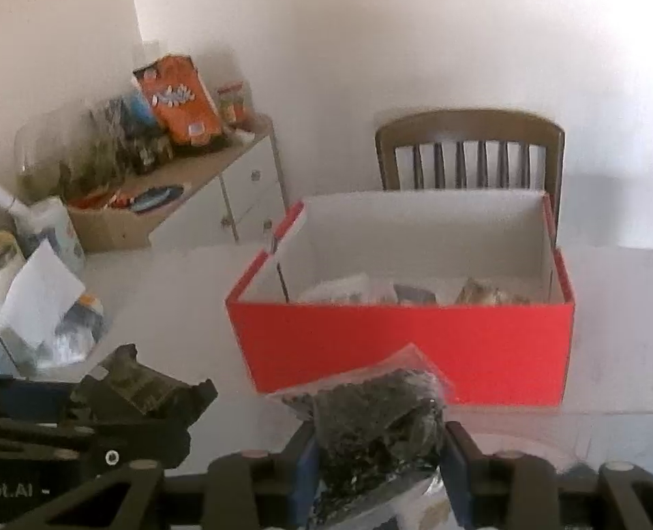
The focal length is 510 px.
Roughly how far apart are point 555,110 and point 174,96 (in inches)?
34.73

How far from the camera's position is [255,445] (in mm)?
405

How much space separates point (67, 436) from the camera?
120 mm

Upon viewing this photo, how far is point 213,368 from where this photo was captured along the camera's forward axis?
50.8 cm

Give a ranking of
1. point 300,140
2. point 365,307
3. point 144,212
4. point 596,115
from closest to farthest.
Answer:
point 365,307, point 144,212, point 596,115, point 300,140

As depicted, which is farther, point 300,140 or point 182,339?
point 300,140

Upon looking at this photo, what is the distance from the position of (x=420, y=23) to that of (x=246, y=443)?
1.01m

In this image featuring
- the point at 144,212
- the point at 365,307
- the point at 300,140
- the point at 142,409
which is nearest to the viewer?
the point at 142,409

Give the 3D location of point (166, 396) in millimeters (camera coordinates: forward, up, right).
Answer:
(174, -46, -59)

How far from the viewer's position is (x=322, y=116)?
4.122 ft

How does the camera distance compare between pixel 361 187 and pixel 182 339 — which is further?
pixel 361 187

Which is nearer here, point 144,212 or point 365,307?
point 365,307

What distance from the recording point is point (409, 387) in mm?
130

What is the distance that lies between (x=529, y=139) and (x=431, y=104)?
0.25 m

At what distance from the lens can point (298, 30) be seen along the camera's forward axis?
1154 millimetres

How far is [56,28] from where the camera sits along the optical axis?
95.2 centimetres

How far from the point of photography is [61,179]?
908 mm

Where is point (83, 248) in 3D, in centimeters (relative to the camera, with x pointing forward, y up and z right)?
(85.0, 3.7, -44.3)

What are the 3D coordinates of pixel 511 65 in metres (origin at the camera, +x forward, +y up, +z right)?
(1.055, 0.473, 0.412)

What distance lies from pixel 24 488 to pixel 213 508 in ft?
0.22

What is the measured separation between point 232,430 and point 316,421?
326 millimetres

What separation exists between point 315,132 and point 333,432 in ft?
4.00

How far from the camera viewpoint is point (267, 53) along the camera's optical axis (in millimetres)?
1204
